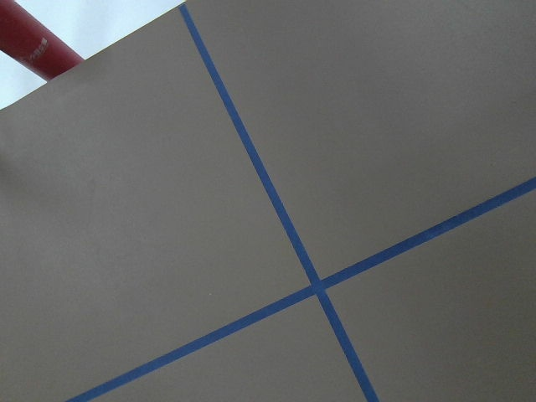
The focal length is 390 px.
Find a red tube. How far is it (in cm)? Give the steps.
Position in the image: (33, 50)
Edges: (16, 60), (45, 26)
Size in the image = √((45 - 16)² + (60 - 26)²) = 45 px
True size ≈ 6.1 cm
Depth = focal length × true size / size in the image = 390 × 6.1 / 45 = 52.9 cm
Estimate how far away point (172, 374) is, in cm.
40.3
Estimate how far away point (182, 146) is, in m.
0.46
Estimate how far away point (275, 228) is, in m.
0.41
